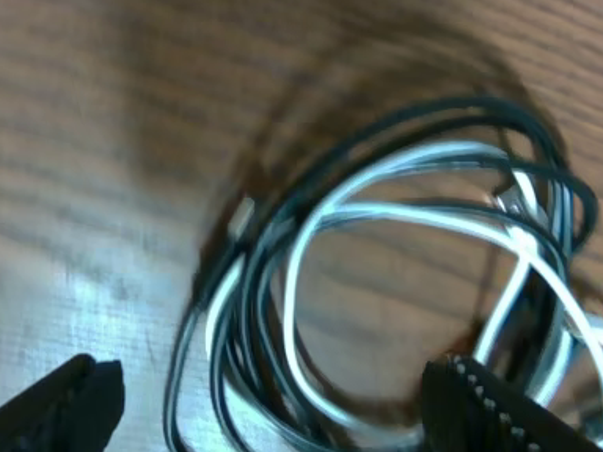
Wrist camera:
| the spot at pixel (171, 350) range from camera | 17.5 centimeters. |
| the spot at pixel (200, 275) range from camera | 17.0 centimeters. |
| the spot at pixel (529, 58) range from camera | 17.4 centimeters. |
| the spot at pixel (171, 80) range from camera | 15.3 centimeters. |
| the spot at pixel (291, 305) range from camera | 17.7 centimeters. |
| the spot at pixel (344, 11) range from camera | 15.8 centimeters. |
